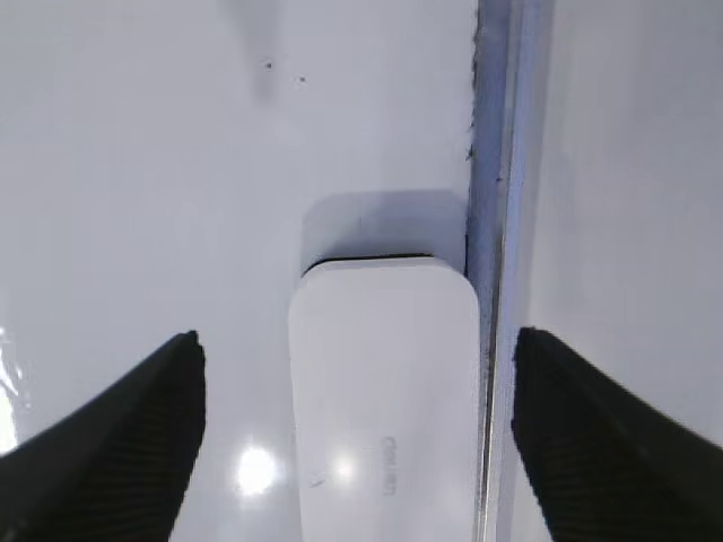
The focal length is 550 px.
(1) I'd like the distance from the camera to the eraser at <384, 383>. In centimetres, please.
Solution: 21.2 cm
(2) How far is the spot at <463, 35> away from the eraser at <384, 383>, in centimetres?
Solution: 12.8 cm
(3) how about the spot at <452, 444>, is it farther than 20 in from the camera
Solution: no
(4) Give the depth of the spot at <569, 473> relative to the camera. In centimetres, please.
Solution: 9.0 cm
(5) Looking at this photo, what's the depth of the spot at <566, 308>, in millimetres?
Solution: 226 mm
